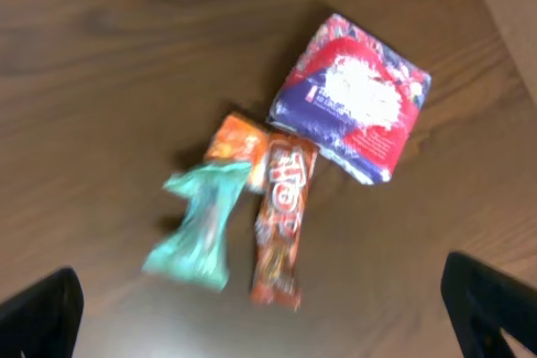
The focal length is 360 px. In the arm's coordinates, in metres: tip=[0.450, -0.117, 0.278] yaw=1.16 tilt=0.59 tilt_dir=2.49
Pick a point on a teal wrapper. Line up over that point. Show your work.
Teal wrapper: at (196, 231)
Going straight down, the gripper lands at: (212, 232)
Gap right in the image ≈ -0.014 m
Gap up in the image ≈ 0.000 m
Image right, in the arm's axes = (cos(yaw), sin(yaw)) = (cos(1.16), sin(1.16)) = (0.399, 0.917)
Image up, in the arm's axes = (-sin(yaw), cos(yaw)) = (-0.917, 0.399)
Move = gap right × image right + gap up × image up = -0.014 × (0.399, 0.917) + 0.000 × (-0.917, 0.399) = (-0.006, -0.013) m
New position = tip + move = (0.450, -0.117) + (-0.006, -0.013) = (0.444, -0.130) m
Length of the move = √((-0.006)² + (-0.013)²) = 0.014 m
Already lined up (within 0.02 m)? 0.014 < 0.02, so yes
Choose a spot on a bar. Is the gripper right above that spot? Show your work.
Bar: at (278, 226)
Going straight down, the gripper lands at: (212, 232)
Gap right in the image ≈ 0.066 m
Gap up in the image ≈ 0.005 m
Image right, in the arm's axes = (cos(yaw), sin(yaw)) = (cos(1.16), sin(1.16)) = (0.399, 0.917)
Image up, in the arm's axes = (-sin(yaw), cos(yaw)) = (-0.917, 0.399)
Move = gap right × image right + gap up × image up = 0.066 × (0.399, 0.917) + 0.005 × (-0.917, 0.399) = (0.022, 0.063) m
New position = tip + move = (0.450, -0.117) + (0.022, 0.063) = (0.472, -0.054) m
Length of the move = √(0.022² + 0.063²) = 0.067 m
Lined up (within 0.02 m)? 0.067 ≥ 0.02, so no
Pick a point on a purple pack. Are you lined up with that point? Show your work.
Purple pack: at (350, 100)
Going straight down, the gripper lands at: (212, 232)
Gap right in the image ≈ 0.129 m
Gap up in the image ≈ 0.125 m
Image right, in the arm's axes = (cos(yaw), sin(yaw)) = (cos(1.16), sin(1.16)) = (0.399, 0.917)
Image up, in the arm's axes = (-sin(yaw), cos(yaw)) = (-0.917, 0.399)
Move = gap right × image right + gap up × image up = 0.129 × (0.399, 0.917) + 0.125 × (-0.917, 0.399) = (-0.063, 0.168) m
New position = tip + move = (0.450, -0.117) + (-0.063, 0.168) = (0.387, 0.051) m
Length of the move = √((-0.063)² + 0.168²) = 0.179 m
Lined up (within 0.02 m)? 0.179 ≥ 0.02, so no
